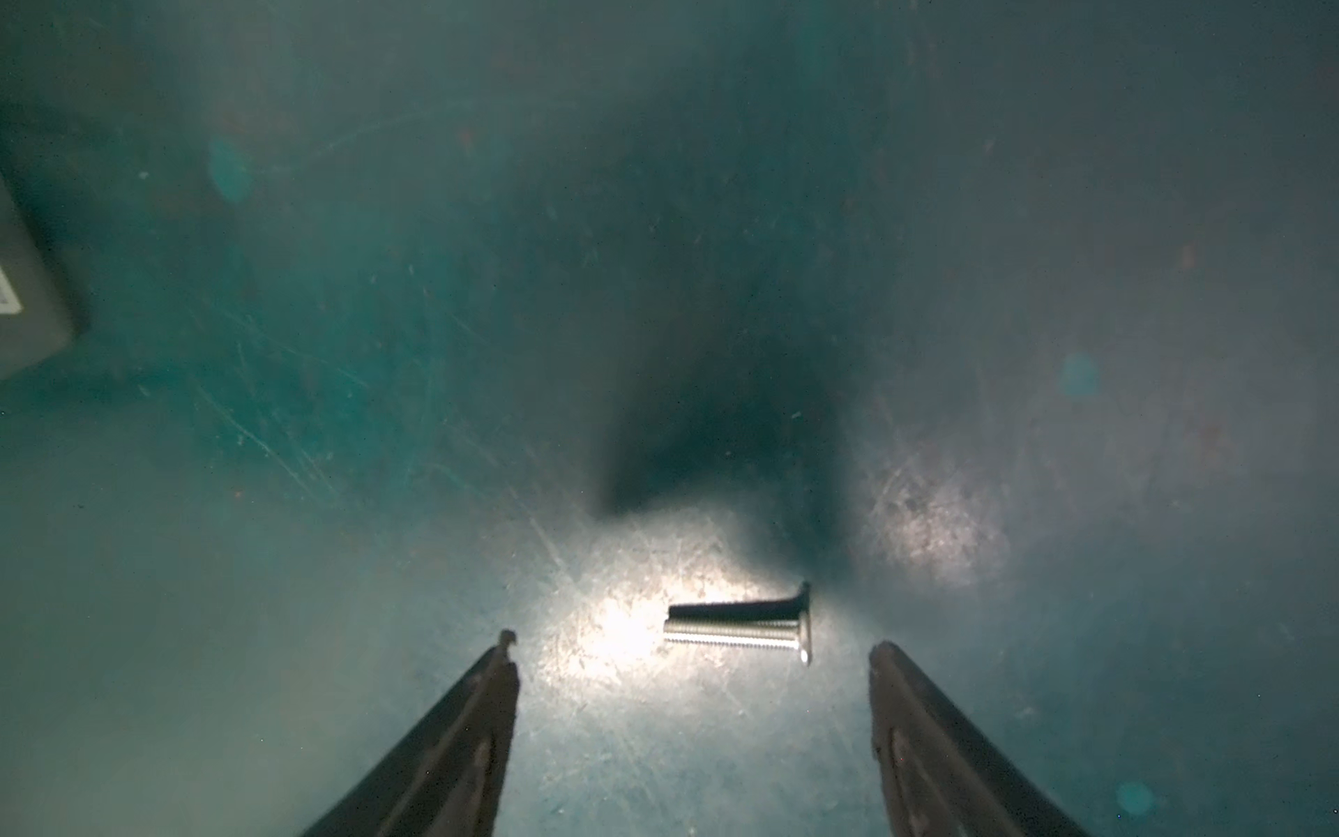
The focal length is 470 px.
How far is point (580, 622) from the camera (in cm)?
13.1
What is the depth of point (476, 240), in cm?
11.7
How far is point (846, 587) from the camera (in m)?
0.120
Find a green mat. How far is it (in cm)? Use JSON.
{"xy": [290, 435], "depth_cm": 13.2}
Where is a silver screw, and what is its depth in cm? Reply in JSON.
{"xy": [735, 632], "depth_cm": 12.4}
